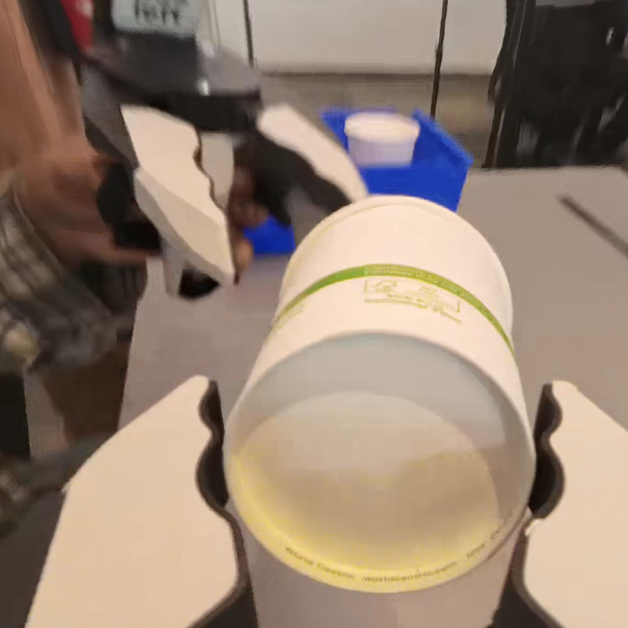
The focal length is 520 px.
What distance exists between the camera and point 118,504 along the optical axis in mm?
85

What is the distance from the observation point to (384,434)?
96 millimetres

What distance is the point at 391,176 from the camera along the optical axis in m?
0.603

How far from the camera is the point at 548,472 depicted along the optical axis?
90 mm

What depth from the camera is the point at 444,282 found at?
0.115 metres

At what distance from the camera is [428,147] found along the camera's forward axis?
2.430ft

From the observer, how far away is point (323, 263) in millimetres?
133

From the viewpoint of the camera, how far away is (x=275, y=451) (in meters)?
0.100
